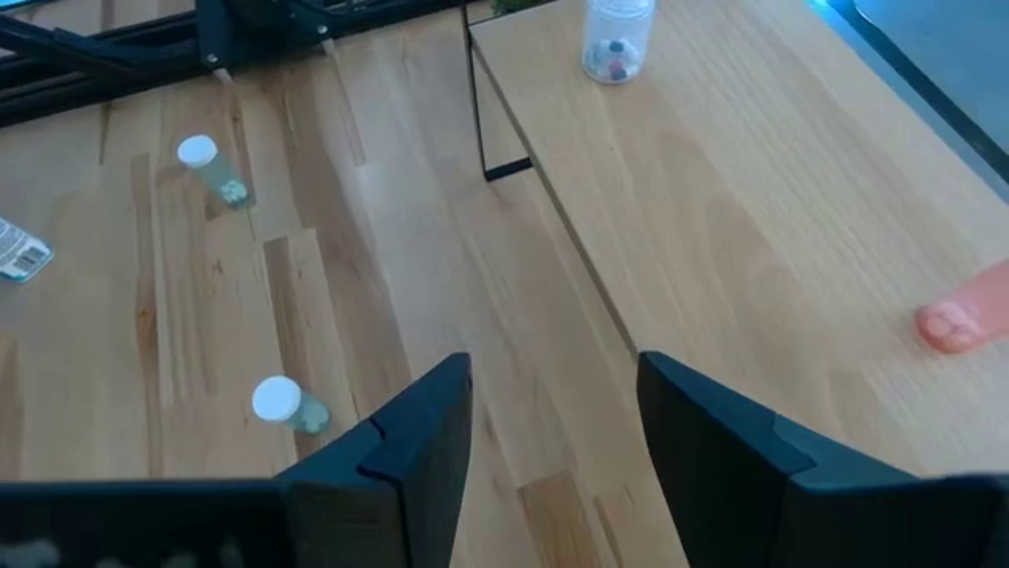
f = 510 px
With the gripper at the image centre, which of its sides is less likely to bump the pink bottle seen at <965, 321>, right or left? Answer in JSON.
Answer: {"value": "left"}
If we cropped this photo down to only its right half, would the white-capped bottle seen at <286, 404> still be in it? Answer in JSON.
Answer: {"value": "no"}
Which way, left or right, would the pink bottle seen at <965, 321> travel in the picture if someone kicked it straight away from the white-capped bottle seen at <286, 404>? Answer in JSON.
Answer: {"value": "right"}
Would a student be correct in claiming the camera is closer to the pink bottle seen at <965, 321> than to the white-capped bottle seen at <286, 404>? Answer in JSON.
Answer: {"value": "yes"}
